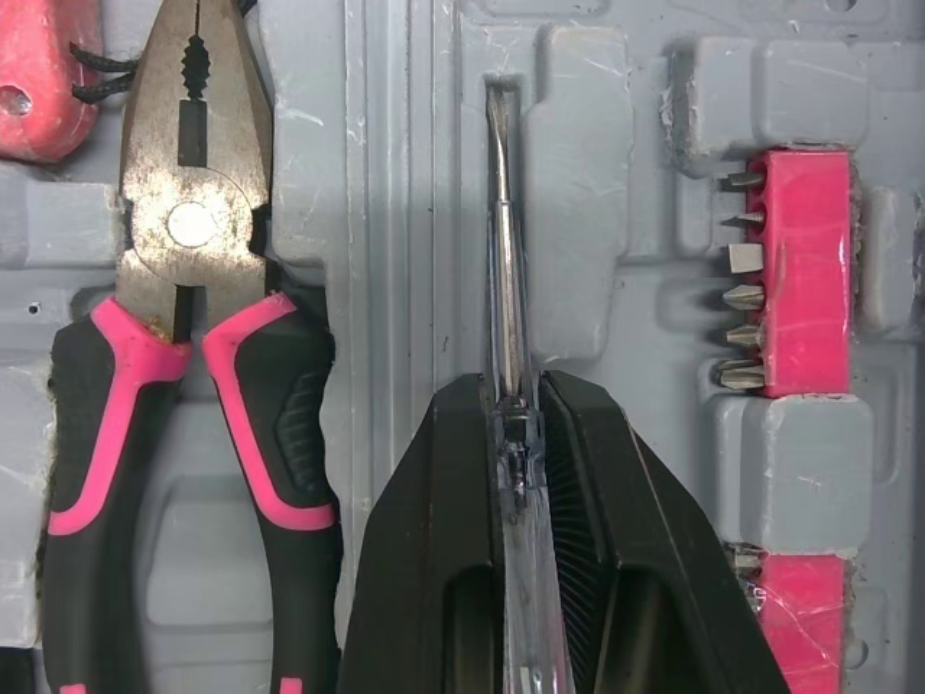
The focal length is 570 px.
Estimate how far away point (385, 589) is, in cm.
5.8
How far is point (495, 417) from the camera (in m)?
0.098
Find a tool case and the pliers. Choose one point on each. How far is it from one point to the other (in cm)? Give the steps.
Tool case: at (646, 100), depth ≈ 11.3 cm
Pliers: at (197, 136), depth ≈ 10.2 cm
Gap across the image ≈ 8.5 cm
Depth gap = 11.3 − 10.2 = 1.1 cm
Distance = √(gap across the image² + depth gap²) = √(8.5² + 1.1²) = 8.6 cm
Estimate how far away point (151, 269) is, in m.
0.102
